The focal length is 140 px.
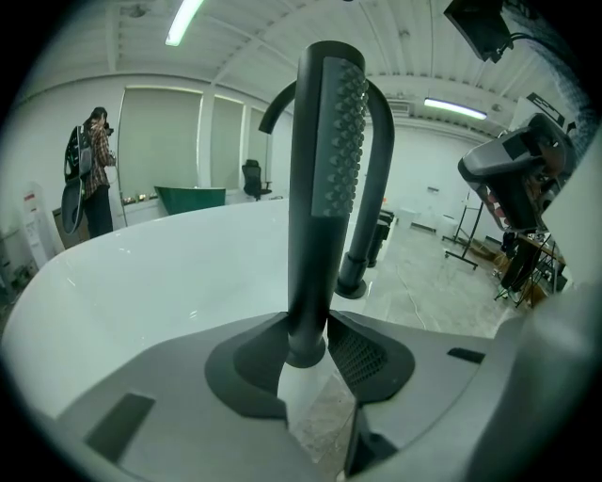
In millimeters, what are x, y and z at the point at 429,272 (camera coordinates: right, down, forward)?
(1598, 417, 1435)

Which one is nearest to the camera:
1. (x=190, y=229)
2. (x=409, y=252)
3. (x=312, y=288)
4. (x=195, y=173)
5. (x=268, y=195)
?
(x=312, y=288)

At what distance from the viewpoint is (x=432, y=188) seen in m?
2.751

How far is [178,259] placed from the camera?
46.6cm

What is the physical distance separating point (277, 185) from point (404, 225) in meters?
3.572

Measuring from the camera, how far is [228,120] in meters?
2.333

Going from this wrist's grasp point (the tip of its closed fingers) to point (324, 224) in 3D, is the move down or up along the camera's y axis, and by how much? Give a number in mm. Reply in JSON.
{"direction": "up", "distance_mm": 61}

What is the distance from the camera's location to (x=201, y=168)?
230.4cm

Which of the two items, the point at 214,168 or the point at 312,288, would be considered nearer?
the point at 312,288

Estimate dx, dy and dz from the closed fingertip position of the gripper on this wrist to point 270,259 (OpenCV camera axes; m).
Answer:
(-0.220, 0.071, 0.773)

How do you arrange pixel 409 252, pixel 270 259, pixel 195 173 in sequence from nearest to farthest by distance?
pixel 270 259 < pixel 409 252 < pixel 195 173

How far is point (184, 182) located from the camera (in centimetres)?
220.1

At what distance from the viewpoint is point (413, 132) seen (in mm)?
2492

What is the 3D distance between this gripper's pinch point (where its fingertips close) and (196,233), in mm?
630

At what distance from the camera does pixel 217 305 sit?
60.8 centimetres

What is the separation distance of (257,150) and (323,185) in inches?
158.57

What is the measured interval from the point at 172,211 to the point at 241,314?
2.261 metres

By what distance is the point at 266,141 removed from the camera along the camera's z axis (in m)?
3.282

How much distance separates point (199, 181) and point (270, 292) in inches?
115.33

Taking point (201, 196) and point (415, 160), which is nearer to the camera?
point (201, 196)

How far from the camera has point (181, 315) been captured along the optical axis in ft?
1.600

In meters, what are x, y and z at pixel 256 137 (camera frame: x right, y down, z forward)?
(-1.190, -2.562, 3.017)

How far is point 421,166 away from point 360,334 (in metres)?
4.391

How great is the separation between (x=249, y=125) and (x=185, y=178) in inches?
75.17

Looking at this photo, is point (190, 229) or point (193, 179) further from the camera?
point (193, 179)

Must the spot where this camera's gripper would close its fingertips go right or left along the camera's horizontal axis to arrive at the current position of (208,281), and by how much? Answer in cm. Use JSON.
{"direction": "left", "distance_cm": 46.0}

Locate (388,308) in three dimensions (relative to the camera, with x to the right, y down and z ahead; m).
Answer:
(0.711, 0.574, 1.015)
